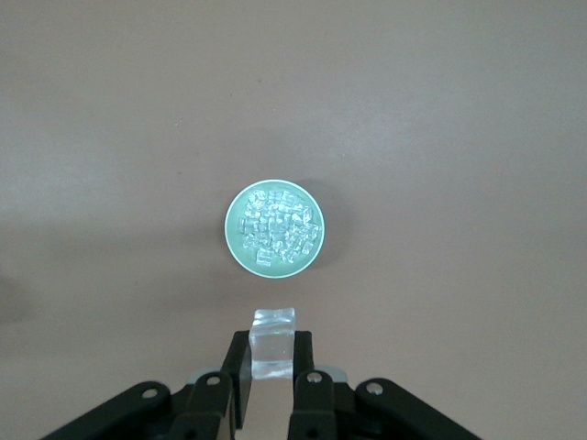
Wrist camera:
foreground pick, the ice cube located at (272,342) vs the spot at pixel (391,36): ice cube located at (272,342)
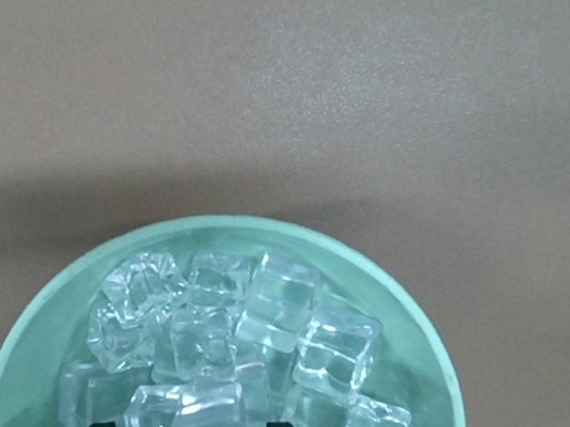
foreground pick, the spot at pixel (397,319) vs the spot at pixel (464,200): spot at pixel (397,319)
